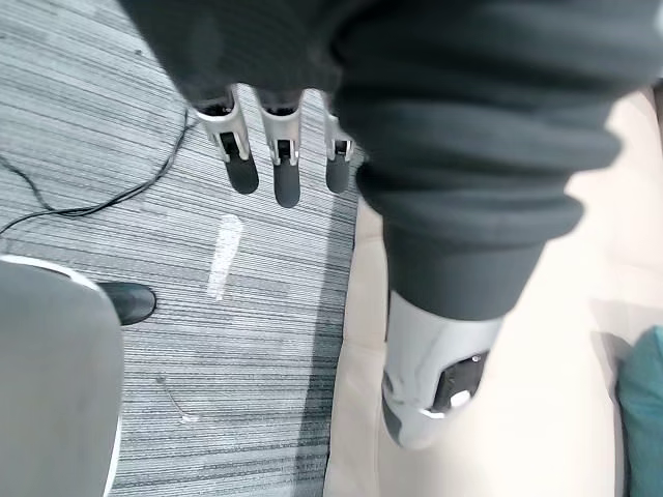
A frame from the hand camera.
Checking: how far is point x=404, y=375 from my camera right now?

8.1 cm

What's the distance between point x=463, y=420 and point x=162, y=107?

69.1 cm

By how much does the camera's distance to point x=557, y=362 exceed its distance to point x=222, y=114?

22.9 cm

Can you tell how far point x=167, y=68 is from the camera?

8.3 cm

